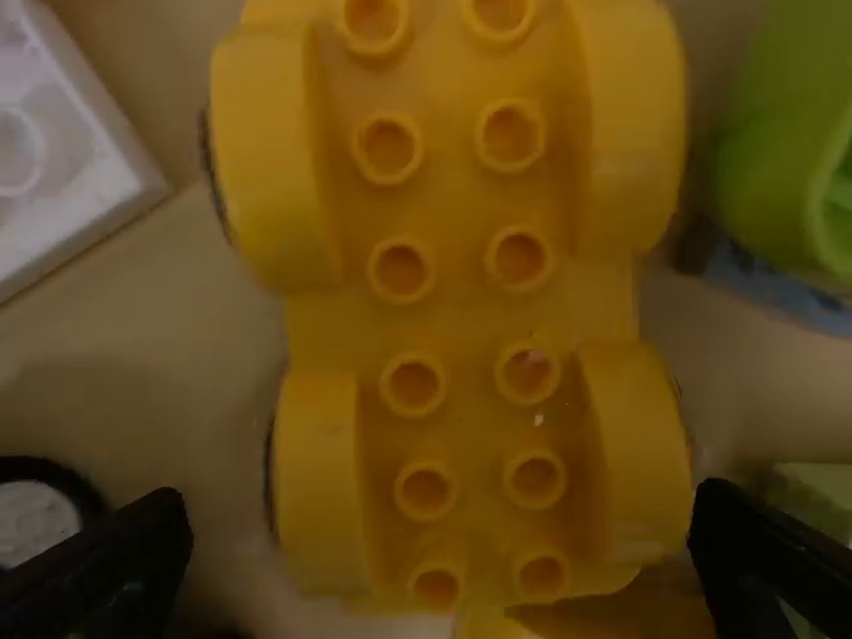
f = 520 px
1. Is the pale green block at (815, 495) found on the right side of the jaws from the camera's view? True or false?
True
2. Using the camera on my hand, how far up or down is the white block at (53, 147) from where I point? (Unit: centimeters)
6 cm up relative to the gripper axis.
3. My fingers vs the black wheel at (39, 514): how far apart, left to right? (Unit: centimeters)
Close to 7 cm to the left.
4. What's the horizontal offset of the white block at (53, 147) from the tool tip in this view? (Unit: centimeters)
6 cm to the left.
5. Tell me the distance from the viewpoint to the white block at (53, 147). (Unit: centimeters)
It's roughly 8 cm from the lens.
